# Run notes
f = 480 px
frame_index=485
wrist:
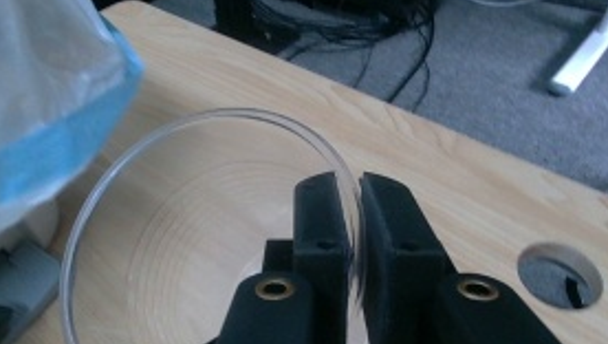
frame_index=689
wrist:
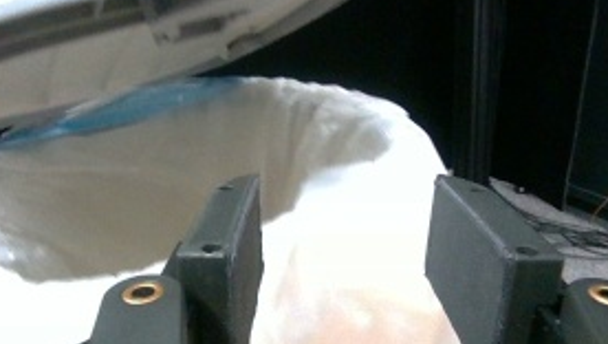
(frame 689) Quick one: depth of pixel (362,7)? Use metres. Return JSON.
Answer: {"value_m": 1.19}
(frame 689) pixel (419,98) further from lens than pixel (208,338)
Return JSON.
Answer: {"value": true}
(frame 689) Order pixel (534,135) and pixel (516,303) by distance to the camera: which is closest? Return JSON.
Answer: {"value": "pixel (516,303)"}
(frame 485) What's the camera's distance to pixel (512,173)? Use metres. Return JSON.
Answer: {"value_m": 0.36}
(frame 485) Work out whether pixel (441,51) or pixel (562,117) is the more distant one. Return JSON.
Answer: {"value": "pixel (441,51)"}
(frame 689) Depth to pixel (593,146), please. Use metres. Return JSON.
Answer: {"value_m": 1.29}
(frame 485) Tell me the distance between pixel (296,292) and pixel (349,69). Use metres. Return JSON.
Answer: {"value_m": 1.43}
